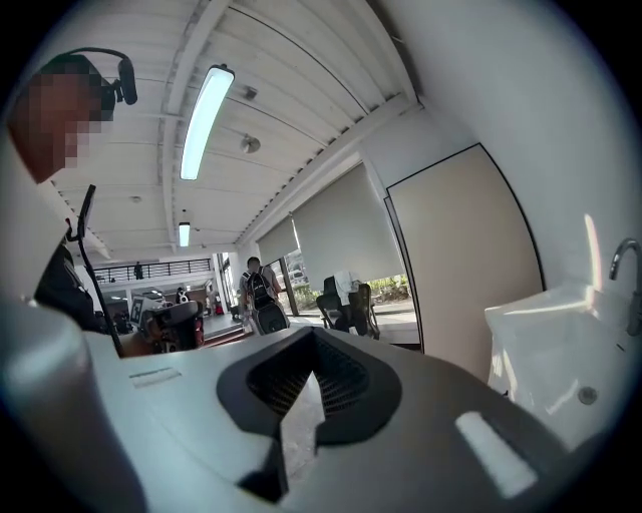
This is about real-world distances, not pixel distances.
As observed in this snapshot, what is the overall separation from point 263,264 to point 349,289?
3.467 metres

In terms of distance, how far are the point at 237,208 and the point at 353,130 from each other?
2632 mm

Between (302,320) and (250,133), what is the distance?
127.76 inches

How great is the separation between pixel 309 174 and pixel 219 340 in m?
4.564

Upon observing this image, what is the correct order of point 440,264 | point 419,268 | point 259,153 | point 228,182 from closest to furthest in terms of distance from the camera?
1. point 440,264
2. point 419,268
3. point 259,153
4. point 228,182

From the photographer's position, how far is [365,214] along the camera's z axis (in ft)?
6.679

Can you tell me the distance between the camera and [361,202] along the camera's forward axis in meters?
2.059

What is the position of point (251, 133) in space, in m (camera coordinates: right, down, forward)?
(-0.778, -1.440, 1.430)

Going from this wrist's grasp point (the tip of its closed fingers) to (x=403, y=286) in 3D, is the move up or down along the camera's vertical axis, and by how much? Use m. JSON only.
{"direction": "down", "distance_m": 0.385}

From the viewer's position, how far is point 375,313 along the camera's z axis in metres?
2.064

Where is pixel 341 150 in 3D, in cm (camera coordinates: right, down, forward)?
(35.3, -147.0, 187.7)

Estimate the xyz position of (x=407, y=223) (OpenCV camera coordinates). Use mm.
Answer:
(749, -251, 1118)

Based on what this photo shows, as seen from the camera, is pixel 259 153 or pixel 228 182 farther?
pixel 228 182

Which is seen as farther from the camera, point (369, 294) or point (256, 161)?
point (256, 161)

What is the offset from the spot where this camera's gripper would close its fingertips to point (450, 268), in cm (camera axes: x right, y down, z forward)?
(95.2, 4.4, 74.8)

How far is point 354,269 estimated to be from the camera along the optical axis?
7.306 ft

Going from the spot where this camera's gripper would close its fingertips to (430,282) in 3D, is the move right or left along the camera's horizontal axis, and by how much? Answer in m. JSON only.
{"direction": "right", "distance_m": 0.849}

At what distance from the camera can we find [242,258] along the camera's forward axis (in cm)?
466.5

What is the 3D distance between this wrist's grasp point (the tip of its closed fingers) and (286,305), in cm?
394.1

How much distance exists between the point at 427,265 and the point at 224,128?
2.384 meters

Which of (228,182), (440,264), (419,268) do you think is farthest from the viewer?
(228,182)

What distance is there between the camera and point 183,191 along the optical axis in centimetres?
183.4

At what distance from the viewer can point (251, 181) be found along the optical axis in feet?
7.535

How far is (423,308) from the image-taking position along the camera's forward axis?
37.71 inches

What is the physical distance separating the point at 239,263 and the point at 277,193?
2971 millimetres

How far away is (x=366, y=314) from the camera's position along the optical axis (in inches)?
55.63

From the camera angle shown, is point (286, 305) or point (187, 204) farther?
point (286, 305)
